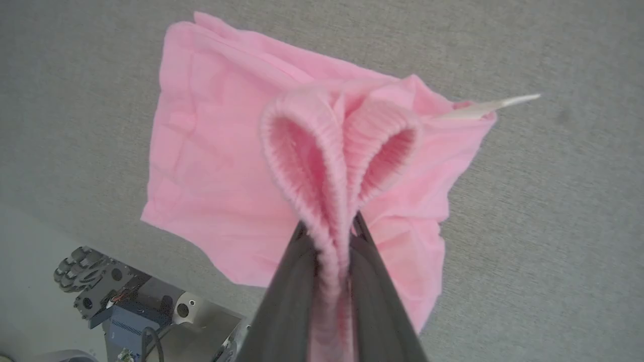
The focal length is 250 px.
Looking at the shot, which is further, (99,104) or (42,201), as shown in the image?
(42,201)

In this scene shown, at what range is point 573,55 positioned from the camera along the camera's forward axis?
0.16m

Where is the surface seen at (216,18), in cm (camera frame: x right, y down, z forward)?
(-7.5, -11.4, 17.4)

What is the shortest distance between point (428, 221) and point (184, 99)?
0.20 metres

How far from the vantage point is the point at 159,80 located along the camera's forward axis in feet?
0.61

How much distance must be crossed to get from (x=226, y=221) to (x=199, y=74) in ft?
0.36

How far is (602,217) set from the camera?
0.548 feet

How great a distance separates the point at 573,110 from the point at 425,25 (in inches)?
4.52

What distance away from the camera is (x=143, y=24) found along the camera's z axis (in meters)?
0.18

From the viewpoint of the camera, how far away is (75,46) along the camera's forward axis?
7.62 inches

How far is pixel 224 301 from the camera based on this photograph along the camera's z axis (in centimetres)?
21.3

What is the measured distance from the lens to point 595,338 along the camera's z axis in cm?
17.8

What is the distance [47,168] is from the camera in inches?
8.47

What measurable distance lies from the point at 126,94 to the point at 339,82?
16.9cm

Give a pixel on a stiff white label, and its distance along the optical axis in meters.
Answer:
(483,107), 0.161 meters

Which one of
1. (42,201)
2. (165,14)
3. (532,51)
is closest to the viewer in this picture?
(532,51)

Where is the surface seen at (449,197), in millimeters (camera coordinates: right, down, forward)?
(89, 13, 174)

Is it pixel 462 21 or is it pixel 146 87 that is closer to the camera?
pixel 462 21
